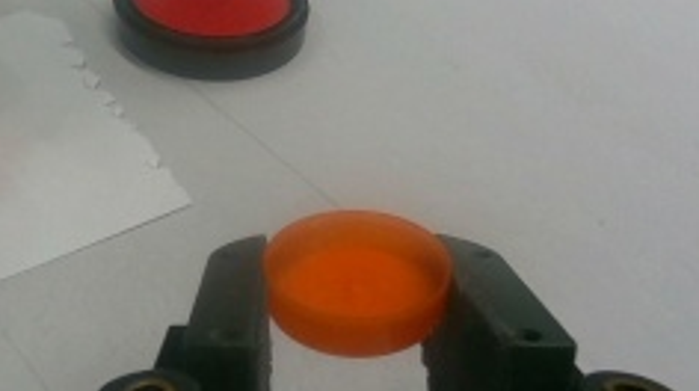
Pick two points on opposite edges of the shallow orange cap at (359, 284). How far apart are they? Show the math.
True span ≈ 2.3 cm
Endpoints: (268, 284), (451, 284)
Span in the image = 451 - 268 = 183 px
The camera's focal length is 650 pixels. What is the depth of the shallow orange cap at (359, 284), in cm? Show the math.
Distance = focal length * true span / span in the image = 650 * 2.3 / 183 = 8.2 cm
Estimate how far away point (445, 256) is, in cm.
8.5
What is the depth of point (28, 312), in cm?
15.2
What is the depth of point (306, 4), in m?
0.23
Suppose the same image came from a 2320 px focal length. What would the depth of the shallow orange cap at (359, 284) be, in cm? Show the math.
Distance = focal length * true span / span in the image = 2320 * 2.3 / 183 = 29.2 cm
